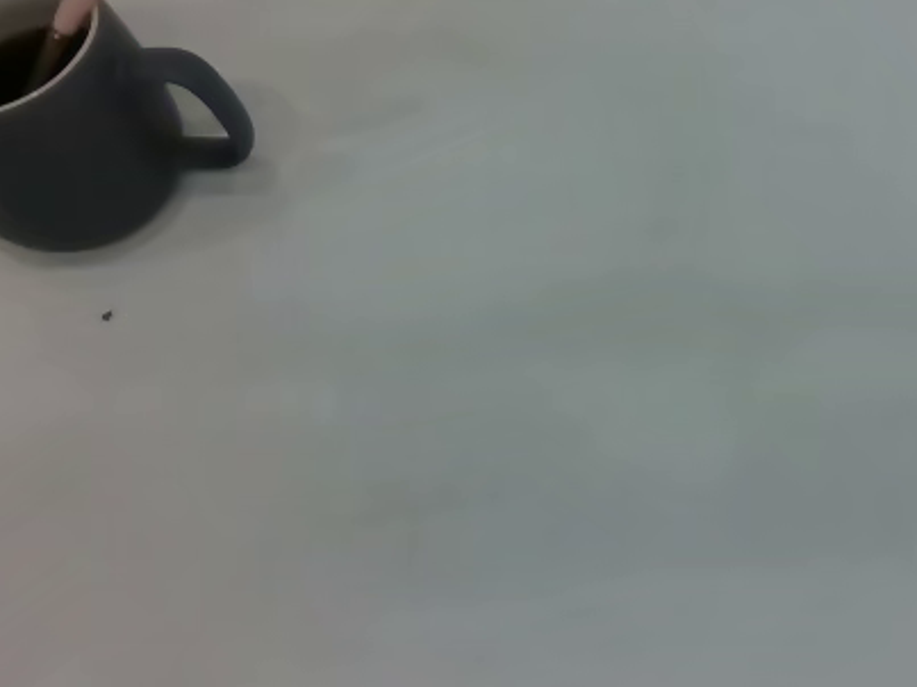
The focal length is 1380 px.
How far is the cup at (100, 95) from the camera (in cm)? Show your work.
Physical size ~ 10.2 cm
Edge pixels: (100, 3), (100, 246)
Size in pixels = 246 - 3 = 243 px
Distance = focal length * physical size / size in pixels = 1380 * 10.2 / 243 = 57.9 cm
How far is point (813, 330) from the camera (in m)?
0.548
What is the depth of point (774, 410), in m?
0.530
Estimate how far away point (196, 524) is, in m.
0.514
